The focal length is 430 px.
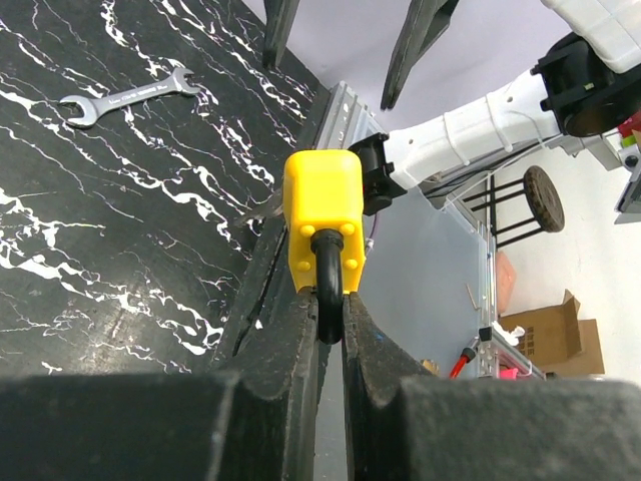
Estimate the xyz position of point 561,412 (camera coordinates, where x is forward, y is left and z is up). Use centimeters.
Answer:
(3.1, -1.8, -1.3)

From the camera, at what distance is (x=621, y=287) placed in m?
2.264

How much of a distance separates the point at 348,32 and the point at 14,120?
53.0cm

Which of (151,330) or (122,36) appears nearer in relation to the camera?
(151,330)

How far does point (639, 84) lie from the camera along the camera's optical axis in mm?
376

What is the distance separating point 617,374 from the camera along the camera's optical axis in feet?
6.719

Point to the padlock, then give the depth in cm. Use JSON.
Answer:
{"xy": [323, 212], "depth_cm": 13.7}

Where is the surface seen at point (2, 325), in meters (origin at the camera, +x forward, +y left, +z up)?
(0.342, 0.247, -0.066)

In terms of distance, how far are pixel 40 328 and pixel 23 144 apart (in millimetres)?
167

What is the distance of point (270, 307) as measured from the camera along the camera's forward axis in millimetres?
537

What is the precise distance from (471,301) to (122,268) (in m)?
0.715

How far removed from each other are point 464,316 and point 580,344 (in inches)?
61.76

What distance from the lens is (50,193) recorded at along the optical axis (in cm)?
39.9

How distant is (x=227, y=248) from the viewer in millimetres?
517

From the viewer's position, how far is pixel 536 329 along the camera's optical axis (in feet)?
7.414

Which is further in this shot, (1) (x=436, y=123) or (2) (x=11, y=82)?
(1) (x=436, y=123)

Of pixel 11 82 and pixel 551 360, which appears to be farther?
pixel 551 360

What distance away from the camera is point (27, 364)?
1.131 feet
